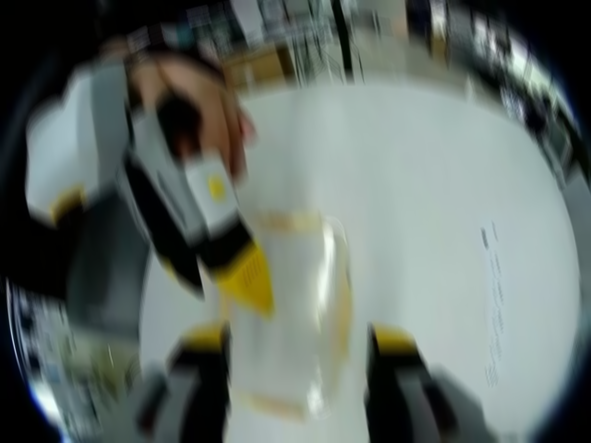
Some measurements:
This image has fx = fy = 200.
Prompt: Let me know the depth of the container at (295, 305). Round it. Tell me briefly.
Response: Roughly 22 centimeters.

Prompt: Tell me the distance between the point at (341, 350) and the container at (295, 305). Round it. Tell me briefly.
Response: roughly 8 centimeters

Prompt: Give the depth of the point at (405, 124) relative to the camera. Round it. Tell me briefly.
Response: Roughly 30 centimeters from the viewpoint.

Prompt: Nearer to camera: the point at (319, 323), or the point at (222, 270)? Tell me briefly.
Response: The point at (222, 270), by the look of it.

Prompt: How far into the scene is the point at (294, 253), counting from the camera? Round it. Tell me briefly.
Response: 25 centimeters, roughly.

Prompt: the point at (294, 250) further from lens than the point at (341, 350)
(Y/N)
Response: Y

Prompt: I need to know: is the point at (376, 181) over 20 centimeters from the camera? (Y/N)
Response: Y

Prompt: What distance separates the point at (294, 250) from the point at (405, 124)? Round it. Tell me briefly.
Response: approx 33 centimeters

